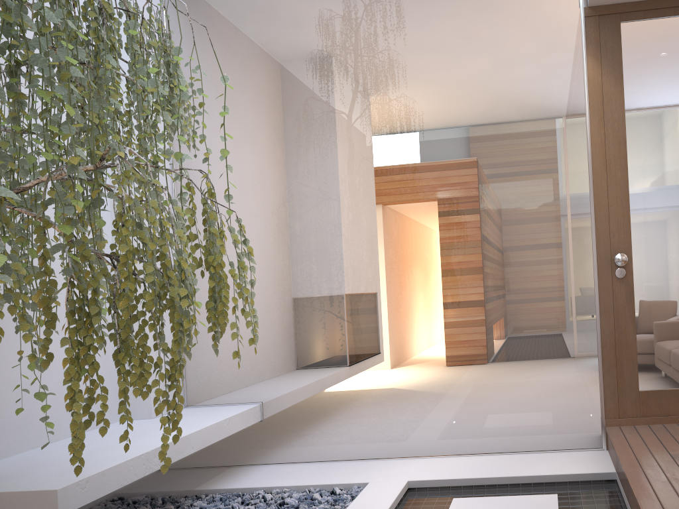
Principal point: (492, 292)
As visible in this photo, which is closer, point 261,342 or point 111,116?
point 111,116

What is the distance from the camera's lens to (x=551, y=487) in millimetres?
2875

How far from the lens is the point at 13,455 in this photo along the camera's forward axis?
2.57 m

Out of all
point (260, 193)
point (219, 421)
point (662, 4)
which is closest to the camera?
point (219, 421)

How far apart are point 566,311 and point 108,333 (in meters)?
2.62

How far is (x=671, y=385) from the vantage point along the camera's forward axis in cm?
325

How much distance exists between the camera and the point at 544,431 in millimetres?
3314

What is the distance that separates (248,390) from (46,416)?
4.87ft

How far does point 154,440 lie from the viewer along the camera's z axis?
8.76ft

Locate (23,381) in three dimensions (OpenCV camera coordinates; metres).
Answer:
(-2.22, 0.42, 2.63)

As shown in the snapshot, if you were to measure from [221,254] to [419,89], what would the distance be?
2203 mm

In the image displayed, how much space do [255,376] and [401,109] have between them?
6.08 feet

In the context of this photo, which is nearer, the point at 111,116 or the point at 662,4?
the point at 111,116

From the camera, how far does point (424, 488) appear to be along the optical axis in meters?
2.99

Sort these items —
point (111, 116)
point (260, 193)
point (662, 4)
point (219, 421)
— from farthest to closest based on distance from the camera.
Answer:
point (260, 193) > point (662, 4) > point (219, 421) > point (111, 116)

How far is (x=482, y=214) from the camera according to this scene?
3329 millimetres

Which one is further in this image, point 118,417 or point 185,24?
point 185,24

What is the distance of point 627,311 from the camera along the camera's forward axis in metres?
3.26

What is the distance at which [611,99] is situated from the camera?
325 cm

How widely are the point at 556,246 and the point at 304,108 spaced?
1.77 metres

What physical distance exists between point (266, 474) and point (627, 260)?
243 centimetres

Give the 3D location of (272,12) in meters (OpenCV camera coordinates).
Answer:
(-1.41, -1.72, 3.42)

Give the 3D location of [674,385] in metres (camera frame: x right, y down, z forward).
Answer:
(1.05, 0.54, 3.25)
